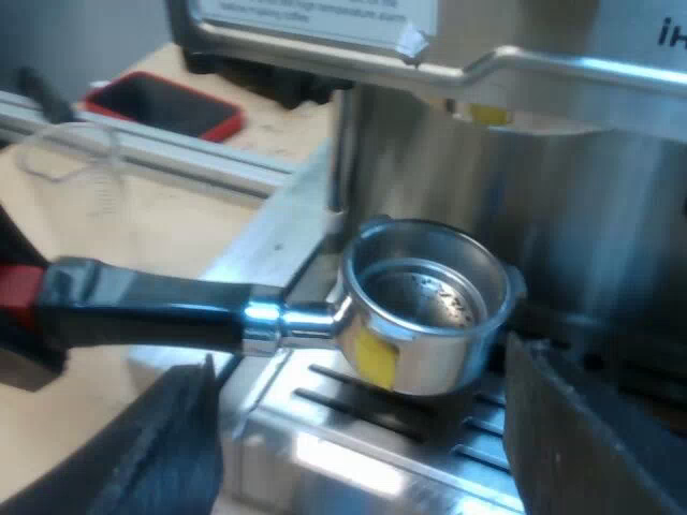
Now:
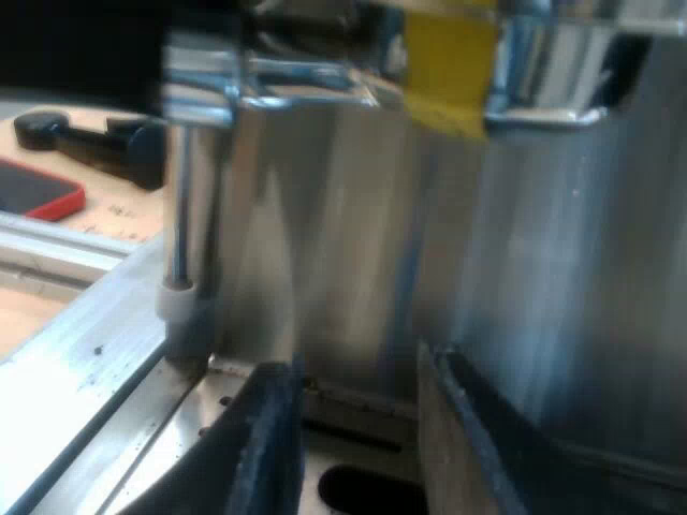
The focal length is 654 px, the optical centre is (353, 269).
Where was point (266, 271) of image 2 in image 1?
[390, 200]
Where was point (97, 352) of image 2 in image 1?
[277, 248]
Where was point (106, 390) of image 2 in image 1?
[286, 273]
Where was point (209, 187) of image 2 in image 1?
[354, 146]
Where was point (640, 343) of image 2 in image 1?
[645, 256]
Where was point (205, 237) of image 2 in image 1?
[350, 178]
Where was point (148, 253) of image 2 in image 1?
[305, 174]
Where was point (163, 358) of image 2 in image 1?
[320, 254]
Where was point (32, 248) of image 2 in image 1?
[216, 165]
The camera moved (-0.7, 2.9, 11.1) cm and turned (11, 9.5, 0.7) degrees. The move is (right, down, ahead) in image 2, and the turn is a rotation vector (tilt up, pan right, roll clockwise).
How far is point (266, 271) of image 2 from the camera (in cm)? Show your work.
Same point in image 1: (390, 200)
Lens distortion: small
Without the rotation = (390, 200) rotated by (-11, -9.5, -0.7) degrees = (281, 326)
Parallax in y = 326 - 271 = 55 px
Pixels from centre = 326 - 269 = 57 px
Depth = (focal length * move down - pixels from centre * move ahead) / parallax = (654 * 2.9 - 57 * 11.1) / 55 = (1896.6 - 632.7) / 55 = 1263.9 / 55 = 23.0 cm
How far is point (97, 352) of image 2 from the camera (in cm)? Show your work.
Same point in image 1: (277, 248)
Lens distortion: small
Without the rotation = (277, 248) rotated by (-11, -9.5, -0.7) degrees = (162, 378)
Parallax in x = 162 - 97 = 65 px
Pixels from centre = 162 - 353 = -191 px
Depth = (focal length * move right - pixels from centre * move ahead) / parallax = (654 * (-0.7) - (-191) * 11.1) / 65 = (-457.8 - (-2120.1)) / 65 = 1662.3 / 65 = 25.6 cm
